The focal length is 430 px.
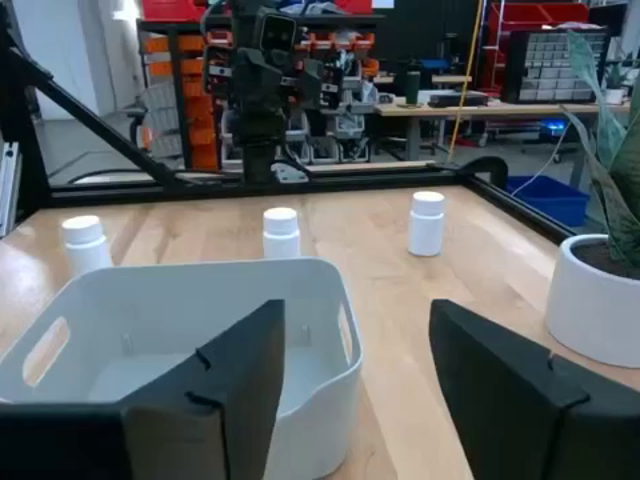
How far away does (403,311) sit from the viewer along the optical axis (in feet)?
1.348

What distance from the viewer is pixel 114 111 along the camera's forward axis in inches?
188.27

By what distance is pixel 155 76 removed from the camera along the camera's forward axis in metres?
2.874

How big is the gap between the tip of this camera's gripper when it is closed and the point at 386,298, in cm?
33.2

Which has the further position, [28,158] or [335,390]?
[28,158]

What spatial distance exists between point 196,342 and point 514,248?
39.8 centimetres

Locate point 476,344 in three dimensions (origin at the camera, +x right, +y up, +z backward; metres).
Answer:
(0.029, -0.019, -0.080)

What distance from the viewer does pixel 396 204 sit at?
2.290 ft

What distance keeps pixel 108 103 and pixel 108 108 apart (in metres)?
0.059

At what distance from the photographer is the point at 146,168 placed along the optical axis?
2.320ft

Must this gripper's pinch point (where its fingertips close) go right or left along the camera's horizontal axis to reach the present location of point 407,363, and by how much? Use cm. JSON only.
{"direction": "right", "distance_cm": 6.0}

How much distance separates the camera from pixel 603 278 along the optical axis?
12.56 inches

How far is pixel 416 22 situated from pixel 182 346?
12.680 ft

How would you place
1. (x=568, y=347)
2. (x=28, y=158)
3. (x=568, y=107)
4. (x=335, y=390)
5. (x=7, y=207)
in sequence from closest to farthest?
(x=335, y=390) < (x=568, y=347) < (x=7, y=207) < (x=28, y=158) < (x=568, y=107)

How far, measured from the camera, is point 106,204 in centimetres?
71.0

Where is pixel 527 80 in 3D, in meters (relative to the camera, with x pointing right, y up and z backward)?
(1.223, 0.940, -2.542)

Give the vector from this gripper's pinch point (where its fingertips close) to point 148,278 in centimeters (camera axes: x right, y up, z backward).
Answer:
(-13.8, -1.0, -21.2)

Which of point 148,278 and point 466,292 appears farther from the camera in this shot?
point 466,292

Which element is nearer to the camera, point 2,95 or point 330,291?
point 330,291

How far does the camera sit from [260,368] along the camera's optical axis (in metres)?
0.077

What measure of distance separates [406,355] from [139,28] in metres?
3.026

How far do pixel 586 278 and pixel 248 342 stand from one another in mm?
334

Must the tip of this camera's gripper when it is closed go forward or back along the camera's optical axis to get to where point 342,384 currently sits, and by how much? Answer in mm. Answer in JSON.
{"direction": "forward", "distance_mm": 107}

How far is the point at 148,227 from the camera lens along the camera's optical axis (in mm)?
618

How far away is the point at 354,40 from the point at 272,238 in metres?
2.161

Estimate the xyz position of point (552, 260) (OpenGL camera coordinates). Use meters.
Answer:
(0.272, -0.024, -0.505)

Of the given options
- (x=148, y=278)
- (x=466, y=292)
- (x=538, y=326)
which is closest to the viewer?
(x=148, y=278)
